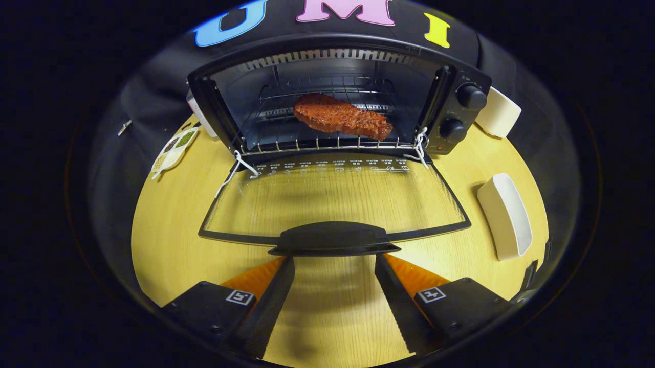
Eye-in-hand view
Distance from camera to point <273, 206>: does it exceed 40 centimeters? No.
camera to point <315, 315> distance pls Point <315, 315> sits about 13.2 centimeters away.
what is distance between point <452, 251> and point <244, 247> Approximately 25.5 centimeters.
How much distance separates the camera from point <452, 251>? I'd say 15.2 centimeters.
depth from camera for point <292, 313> That's 13.4 centimeters.
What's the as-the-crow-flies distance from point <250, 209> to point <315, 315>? The distance is about 16.9 centimeters.
